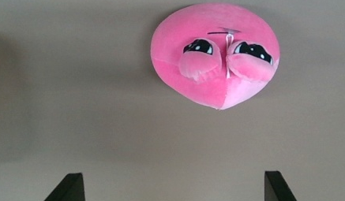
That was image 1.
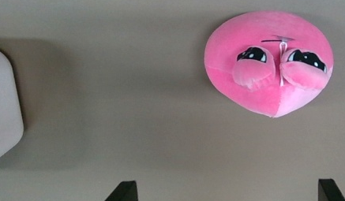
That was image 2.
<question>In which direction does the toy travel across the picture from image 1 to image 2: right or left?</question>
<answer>Right</answer>
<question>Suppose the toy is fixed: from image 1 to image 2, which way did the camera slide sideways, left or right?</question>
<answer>Left</answer>
